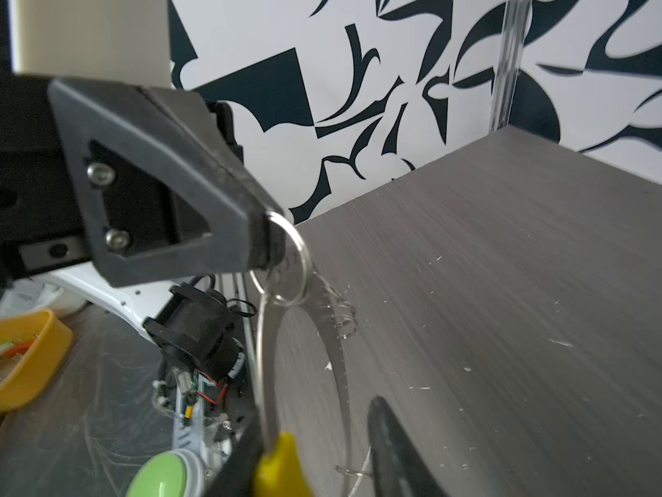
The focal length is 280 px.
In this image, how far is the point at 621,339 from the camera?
1.104 ft

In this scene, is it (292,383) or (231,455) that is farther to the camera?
(292,383)

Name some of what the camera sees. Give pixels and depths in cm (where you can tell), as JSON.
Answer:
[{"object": "small silver ring", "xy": [303, 258]}, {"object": "yellow sleeve", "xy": [281, 462], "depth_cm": 6.3}]

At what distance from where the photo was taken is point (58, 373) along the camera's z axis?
49.4 cm

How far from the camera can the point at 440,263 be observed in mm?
469

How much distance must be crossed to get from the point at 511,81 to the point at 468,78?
0.356 feet

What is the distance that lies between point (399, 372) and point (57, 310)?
683mm

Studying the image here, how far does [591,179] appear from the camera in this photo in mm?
516

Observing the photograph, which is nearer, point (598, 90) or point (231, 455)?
point (231, 455)

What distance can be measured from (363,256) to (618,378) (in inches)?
13.79

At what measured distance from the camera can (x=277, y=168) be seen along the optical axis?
621 millimetres

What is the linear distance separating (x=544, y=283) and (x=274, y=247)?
46.2cm

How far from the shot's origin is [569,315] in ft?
1.20

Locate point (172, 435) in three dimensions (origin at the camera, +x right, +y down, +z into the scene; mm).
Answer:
(-217, 240, 373)

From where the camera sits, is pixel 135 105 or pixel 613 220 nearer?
pixel 135 105

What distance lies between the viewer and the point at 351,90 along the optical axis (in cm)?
58.3

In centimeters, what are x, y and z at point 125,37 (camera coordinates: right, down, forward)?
(-7.8, -7.5, 10.4)

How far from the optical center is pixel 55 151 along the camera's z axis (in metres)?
0.09
